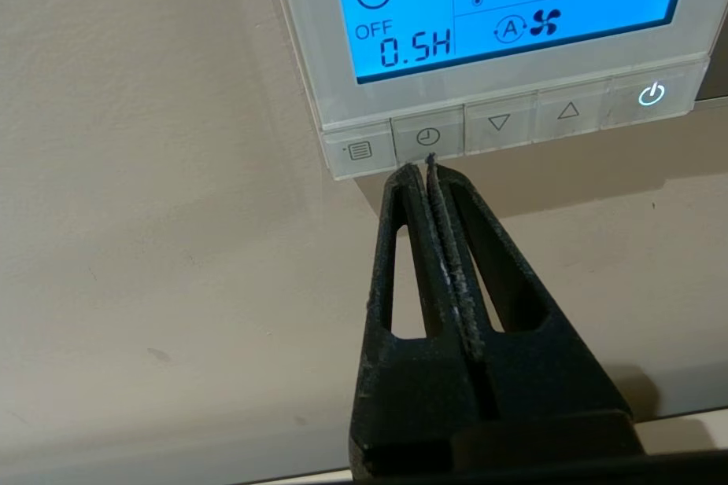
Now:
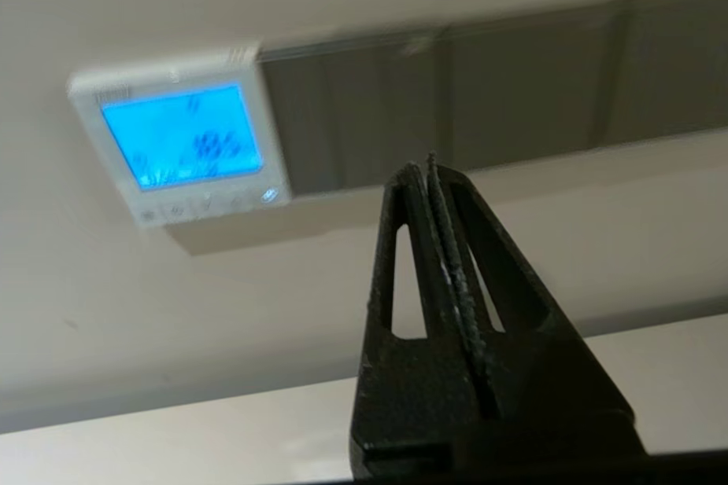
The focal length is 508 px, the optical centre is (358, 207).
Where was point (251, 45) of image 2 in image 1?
out of view
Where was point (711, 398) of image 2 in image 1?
out of view
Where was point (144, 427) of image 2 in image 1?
out of view
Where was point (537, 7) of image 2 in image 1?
out of view
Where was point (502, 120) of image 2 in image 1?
out of view
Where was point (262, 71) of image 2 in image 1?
out of view
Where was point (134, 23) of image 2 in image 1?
out of view
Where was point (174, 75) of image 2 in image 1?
out of view
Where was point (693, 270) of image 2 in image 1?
out of view
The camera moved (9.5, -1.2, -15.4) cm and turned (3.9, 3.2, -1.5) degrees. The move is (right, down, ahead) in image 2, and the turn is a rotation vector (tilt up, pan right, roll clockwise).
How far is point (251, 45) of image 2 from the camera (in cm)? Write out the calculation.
Match in image 1: out of view, so can't triangulate
Estimated depth ≈ 24.9 cm
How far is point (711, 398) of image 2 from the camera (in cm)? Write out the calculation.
Match in image 1: out of view, so can't triangulate
Estimated depth ≈ 35.3 cm
